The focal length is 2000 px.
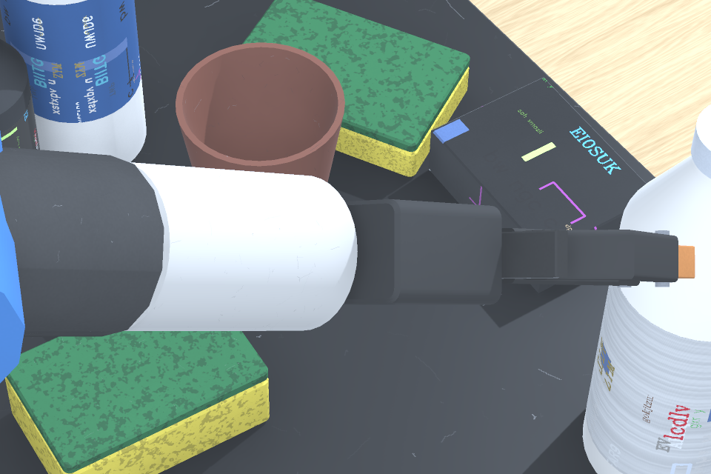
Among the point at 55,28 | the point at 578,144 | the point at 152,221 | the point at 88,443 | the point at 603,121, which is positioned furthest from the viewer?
the point at 603,121

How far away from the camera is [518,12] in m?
1.96

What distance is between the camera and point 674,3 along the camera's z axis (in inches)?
77.80

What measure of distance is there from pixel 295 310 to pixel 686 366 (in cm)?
24.5

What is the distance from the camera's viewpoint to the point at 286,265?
21.96 inches

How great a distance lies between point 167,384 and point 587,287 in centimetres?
20.6

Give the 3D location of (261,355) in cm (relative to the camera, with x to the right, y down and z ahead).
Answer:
(-4.2, 5.3, 89.0)

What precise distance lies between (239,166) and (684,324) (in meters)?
0.22

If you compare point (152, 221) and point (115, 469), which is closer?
point (152, 221)

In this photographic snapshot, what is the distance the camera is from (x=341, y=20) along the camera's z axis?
3.248ft

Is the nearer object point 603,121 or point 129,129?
point 129,129

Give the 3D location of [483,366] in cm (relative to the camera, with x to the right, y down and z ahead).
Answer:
(5.7, 5.8, 88.8)

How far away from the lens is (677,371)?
2.524 ft

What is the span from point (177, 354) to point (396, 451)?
10.3 cm

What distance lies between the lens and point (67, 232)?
1.646ft

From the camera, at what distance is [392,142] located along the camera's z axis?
3.092ft

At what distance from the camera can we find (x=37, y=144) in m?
0.92
